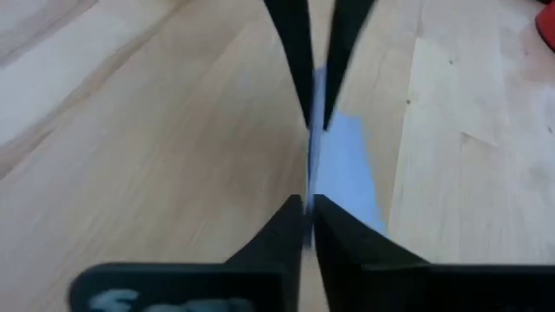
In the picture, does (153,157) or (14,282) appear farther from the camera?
(153,157)

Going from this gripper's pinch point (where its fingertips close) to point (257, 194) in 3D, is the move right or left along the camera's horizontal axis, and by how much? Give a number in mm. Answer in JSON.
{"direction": "left", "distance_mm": 22}

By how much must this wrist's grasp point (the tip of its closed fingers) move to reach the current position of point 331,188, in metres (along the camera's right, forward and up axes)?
(0.021, 0.056, 0.001)

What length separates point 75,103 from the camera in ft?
0.508

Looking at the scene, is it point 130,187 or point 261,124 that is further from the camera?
point 261,124

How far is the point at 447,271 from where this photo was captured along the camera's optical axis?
0.034 meters

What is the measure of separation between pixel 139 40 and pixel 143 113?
0.201ft

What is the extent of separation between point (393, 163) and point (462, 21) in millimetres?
230

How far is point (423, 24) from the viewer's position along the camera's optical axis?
11.02 inches

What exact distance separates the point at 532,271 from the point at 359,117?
6.73 inches

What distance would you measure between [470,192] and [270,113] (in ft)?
0.474

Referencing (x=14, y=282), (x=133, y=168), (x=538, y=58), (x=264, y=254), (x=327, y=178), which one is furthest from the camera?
(x=538, y=58)

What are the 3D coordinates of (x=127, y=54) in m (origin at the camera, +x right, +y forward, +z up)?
(-0.097, 0.180, 0.067)

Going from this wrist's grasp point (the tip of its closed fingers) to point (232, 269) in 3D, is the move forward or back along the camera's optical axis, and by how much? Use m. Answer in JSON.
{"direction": "back", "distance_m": 0.074}

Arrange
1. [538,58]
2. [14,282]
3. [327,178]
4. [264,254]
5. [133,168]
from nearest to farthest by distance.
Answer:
1. [264,254]
2. [14,282]
3. [133,168]
4. [327,178]
5. [538,58]

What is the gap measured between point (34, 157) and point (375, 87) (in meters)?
0.218

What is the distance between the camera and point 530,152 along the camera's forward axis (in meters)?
0.221

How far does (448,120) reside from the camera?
218mm

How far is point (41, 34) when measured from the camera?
172mm

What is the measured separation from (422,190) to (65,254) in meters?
0.195

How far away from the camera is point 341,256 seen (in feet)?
0.228

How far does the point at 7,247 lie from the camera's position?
117 millimetres

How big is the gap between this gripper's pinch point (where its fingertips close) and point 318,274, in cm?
5.1

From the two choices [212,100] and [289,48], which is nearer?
[289,48]

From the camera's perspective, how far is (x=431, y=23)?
0.933 ft

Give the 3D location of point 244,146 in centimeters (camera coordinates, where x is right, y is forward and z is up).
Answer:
(-2.0, 16.6, 0.7)

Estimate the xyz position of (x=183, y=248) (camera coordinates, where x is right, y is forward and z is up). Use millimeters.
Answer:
(-45, 132, -42)
